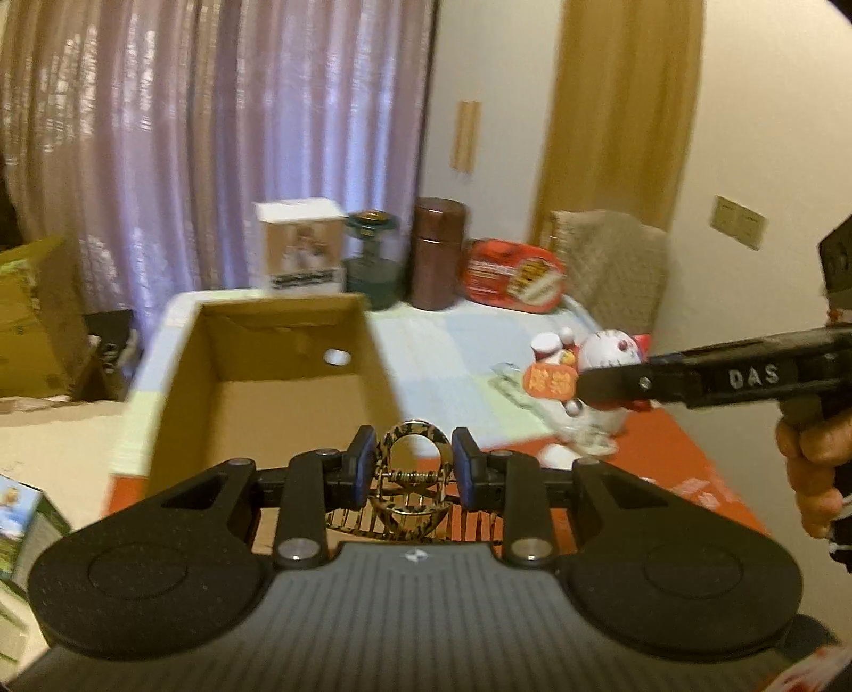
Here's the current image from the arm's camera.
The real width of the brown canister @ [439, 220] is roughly 94 mm.
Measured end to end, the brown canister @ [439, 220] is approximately 209 mm.
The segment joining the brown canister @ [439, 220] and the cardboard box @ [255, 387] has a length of 410 mm.
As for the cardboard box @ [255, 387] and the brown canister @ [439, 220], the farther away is the brown canister.
